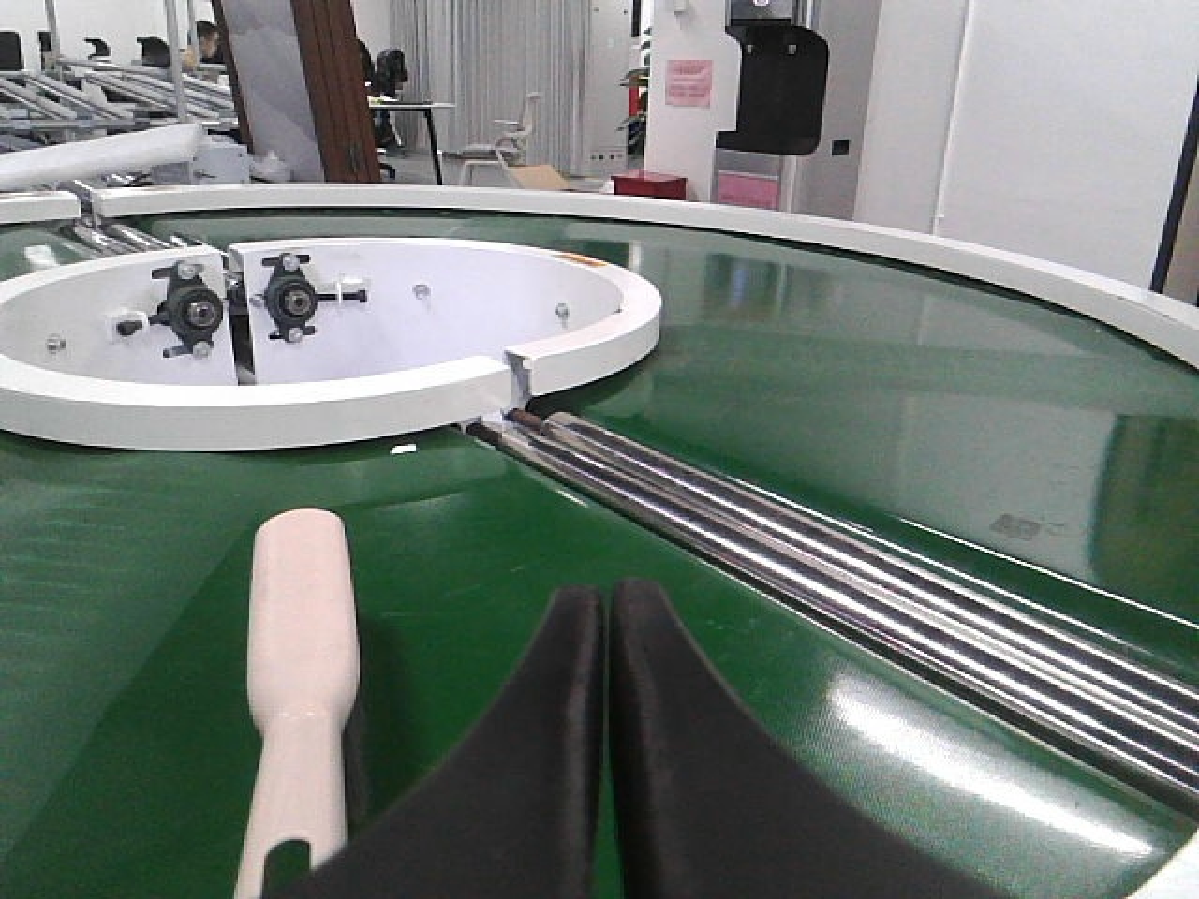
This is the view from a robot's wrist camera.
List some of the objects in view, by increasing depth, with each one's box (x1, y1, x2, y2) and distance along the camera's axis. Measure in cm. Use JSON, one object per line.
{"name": "metal rail", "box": [478, 412, 1199, 809], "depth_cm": 39.8}
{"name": "black valve knob", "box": [148, 262, 225, 358], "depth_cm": 101.7}
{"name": "black valve knob", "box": [262, 253, 320, 343], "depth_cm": 110.0}
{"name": "white circular rail", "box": [0, 238, 661, 451], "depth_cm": 116.5}

